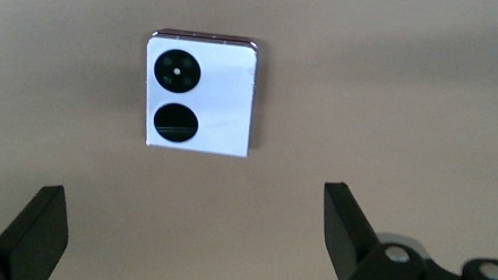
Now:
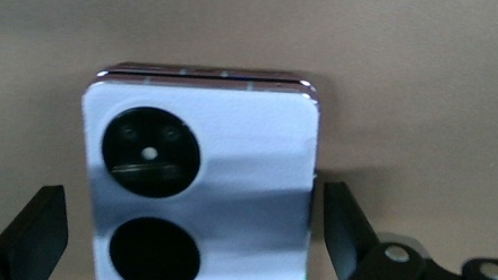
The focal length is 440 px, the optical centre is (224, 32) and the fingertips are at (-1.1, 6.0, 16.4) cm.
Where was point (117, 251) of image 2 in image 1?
[157, 119]
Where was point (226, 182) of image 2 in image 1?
[211, 86]
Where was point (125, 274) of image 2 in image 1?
[160, 132]
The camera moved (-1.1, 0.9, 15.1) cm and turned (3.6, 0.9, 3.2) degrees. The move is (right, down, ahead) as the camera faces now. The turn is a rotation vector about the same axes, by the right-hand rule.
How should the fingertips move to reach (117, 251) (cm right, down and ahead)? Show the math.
Match in image 1: (157, 119)
Lens distortion: small
With the camera's turn undone = (157, 119) rotated by (-3.6, -0.9, -3.2) degrees = (155, 152)
Disparity in y = 152 − 251 = -99 px
Pixels from centre = 152 − 32 = 120 px
Depth = (focal length × move down − pixels from centre × move ahead) ÷ disparity = (440 × 0.9 − 120 × 15.1) ÷ (-99) = (396 − 1812) ÷ (-99) = -1416 ÷ (-99) = 14.3 cm
Right of the camera = (x − centre x) × depth ÷ focal length = (117 − 224) × 14.3 ÷ 440 = -3.5 cm
Down from the camera = (y − centre y) × depth ÷ focal length = (251 − 32) × 14.3 ÷ 440 = 7.1 cm
Offset = (right, down, depth) − fingertips = (-3.5, 7.1, 14.3) − (-1.1, 6.0, 16.4) = (-2.4, 1.1, -2.1) cm
Is that point where the fingertips would close? maybe
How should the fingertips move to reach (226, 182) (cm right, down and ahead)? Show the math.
Match in image 1: (211, 86)
Lens distortion: small
With the camera's turn undone = (211, 86) rotated by (-3.6, -0.9, -3.2) degrees = (208, 115)
Disparity in y = 115 − 182 = -67 px
Pixels from centre = 115 − 32 = 83 px
Depth = (focal length × move down − pixels from centre × move ahead) ÷ disparity = (440 × 0.9 − 83 × 15.1) ÷ (-67) = (396 − 1253.3) ÷ (-67) = -857.3 ÷ (-67) = 12.8 cm
Right of the camera = (x − centre x) × depth ÷ focal length = (226 − 224) × 12.8 ÷ 440 = 0.1 cm
Down from the camera = (y − centre y) × depth ÷ focal length = (182 − 32) × 12.8 ÷ 440 = 4.4 cm
Offset = (right, down, depth) − fingertips = (0.1, 4.4, 12.8) − (-1.1, 6.0, 16.4) = (1.2, -1.6, -3.6) cm
Is that point where the fingertips would close? no
